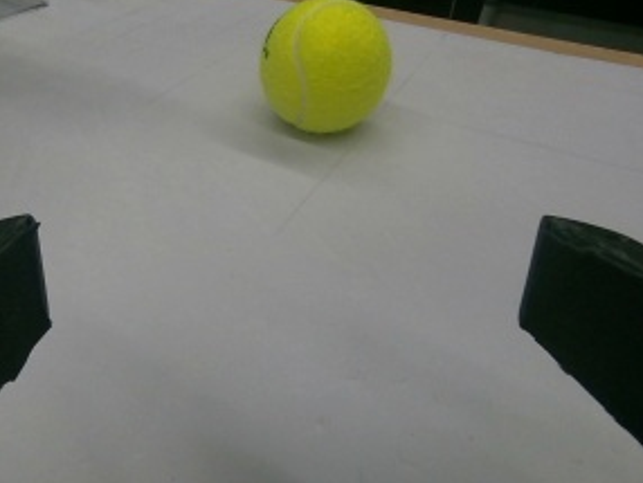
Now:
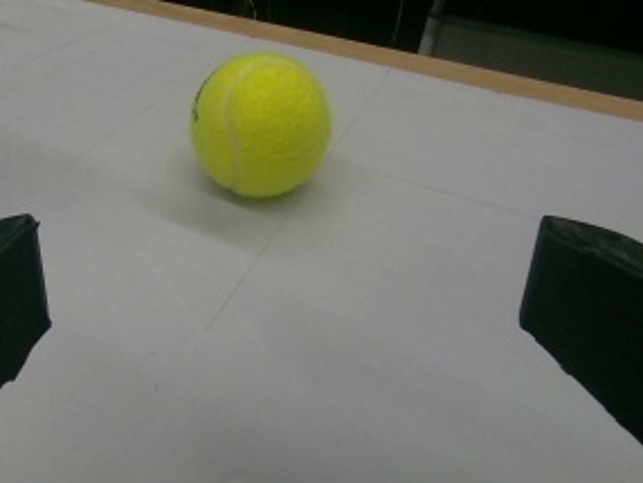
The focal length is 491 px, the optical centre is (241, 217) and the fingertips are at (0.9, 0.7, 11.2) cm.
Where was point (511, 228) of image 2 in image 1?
[569, 168]
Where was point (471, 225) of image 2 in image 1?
[528, 164]
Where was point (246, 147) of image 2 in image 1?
[313, 78]
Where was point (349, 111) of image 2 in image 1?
[405, 67]
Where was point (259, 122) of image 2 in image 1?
[326, 54]
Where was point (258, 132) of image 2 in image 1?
[325, 64]
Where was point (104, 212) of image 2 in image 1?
[178, 142]
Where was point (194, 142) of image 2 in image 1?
[263, 80]
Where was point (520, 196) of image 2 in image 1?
[580, 141]
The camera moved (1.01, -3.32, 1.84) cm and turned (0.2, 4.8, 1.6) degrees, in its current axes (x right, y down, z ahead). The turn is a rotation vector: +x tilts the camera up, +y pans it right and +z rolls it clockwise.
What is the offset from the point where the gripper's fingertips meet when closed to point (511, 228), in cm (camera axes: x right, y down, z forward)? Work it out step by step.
Match in image 1: (569, 168)
Lens distortion: small
With the camera's turn undone = (569, 168) rotated by (-0.2, -4.8, -1.6) degrees = (511, 164)
Shift in y = 164 − 228 = -64 px
Pixels from centre = 164 − 217 = -53 px
Depth = (focal length × move down − pixels from centre × move ahead) ÷ shift = (491 × (-3.32) − (-53) × 1.84) ÷ (-64) = (-1630.12 − (-97.52)) ÷ (-64) = -1532.6 ÷ (-64) = 23.9 cm
Right of the camera = (x − centre x) × depth ÷ focal length = (511 − 241) × 23.9 ÷ 491 = 13.1 cm
Down from the camera = (y − centre y) × depth ÷ focal length = (228 − 217) × 23.9 ÷ 491 = 0.5 cm
Offset = (right, down, depth) − fingertips = (13.1, 0.5, 23.9) − (0.9, 0.7, 11.2) = (12.2, -0.2, 12.7) cm
Between the fingers? no
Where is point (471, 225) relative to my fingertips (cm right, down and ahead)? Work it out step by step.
Match in image 1: (528, 164)
Lens distortion: small
With the camera's turn undone = (528, 164) rotated by (-0.2, -4.8, -1.6) degrees = (474, 161)
Shift in y = 161 − 225 = -64 px
Pixels from centre = 161 − 217 = -56 px
Depth = (focal length × move down − pixels from centre × move ahead) ÷ shift = (491 × (-3.32) − (-56) × 1.84) ÷ (-64) = (-1630.12 − (-103.04)) ÷ (-64) = -1527.08 ÷ (-64) = 23.9 cm
Right of the camera = (x − centre x) × depth ÷ focal length = (471 − 241) × 23.9 ÷ 491 = 11.2 cm
Down from the camera = (y − centre y) × depth ÷ focal length = (225 − 217) × 23.9 ÷ 491 = 0.4 cm
Offset = (right, down, depth) − fingertips = (11.2, 0.4, 23.9) − (0.9, 0.7, 11.2) = (10.3, -0.3, 12.7) cm
Between the fingers? no
